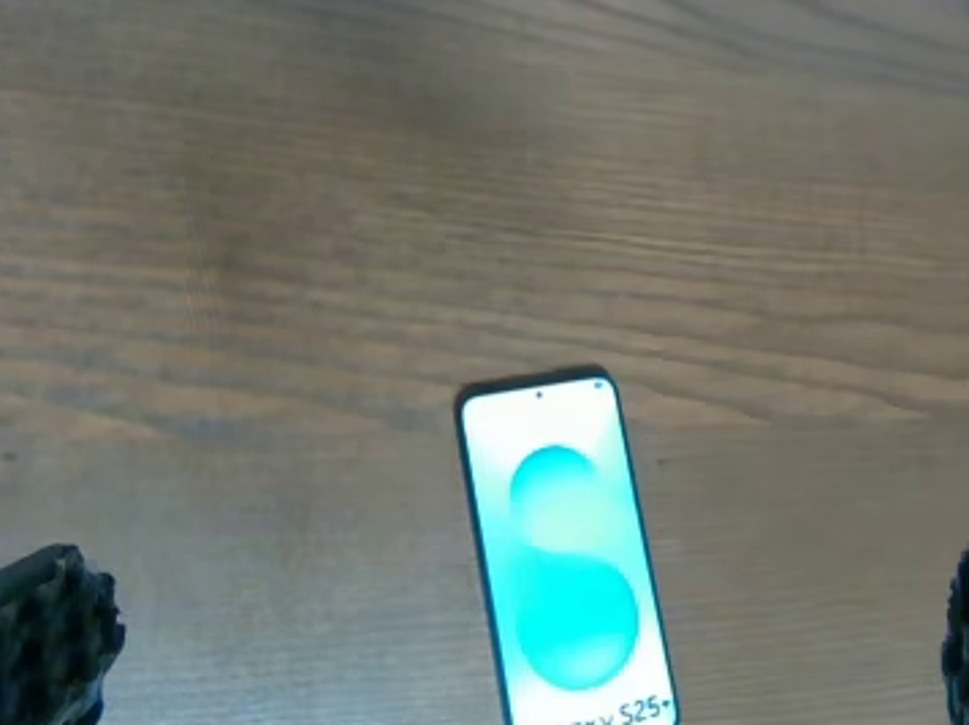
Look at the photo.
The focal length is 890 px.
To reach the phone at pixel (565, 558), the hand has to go right.
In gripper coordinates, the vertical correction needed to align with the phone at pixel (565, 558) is 8in down.
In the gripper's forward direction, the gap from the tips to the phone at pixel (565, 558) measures 9in.
